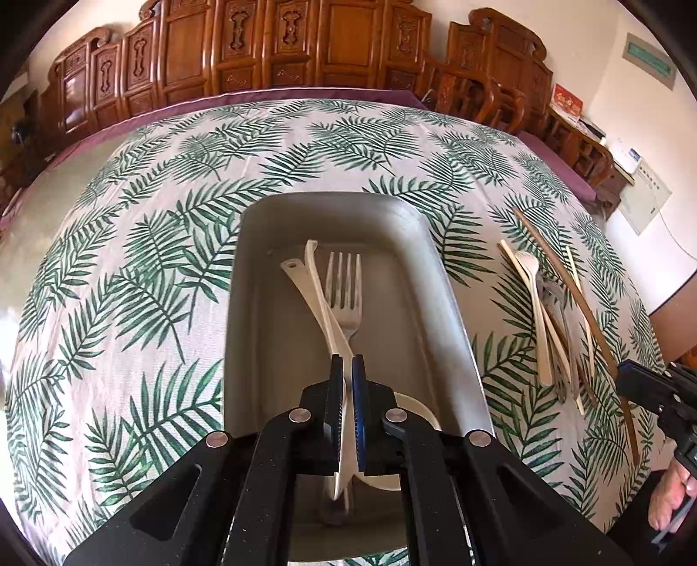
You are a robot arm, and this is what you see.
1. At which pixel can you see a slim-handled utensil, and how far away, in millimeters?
<321, 304>, 161mm
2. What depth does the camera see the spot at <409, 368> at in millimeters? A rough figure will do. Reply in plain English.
I'd estimate 173mm.
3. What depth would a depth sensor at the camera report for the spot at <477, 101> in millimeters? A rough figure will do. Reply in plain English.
Maybe 589mm.
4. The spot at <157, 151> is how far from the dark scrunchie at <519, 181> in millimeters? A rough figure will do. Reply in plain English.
I can't see the dark scrunchie here.
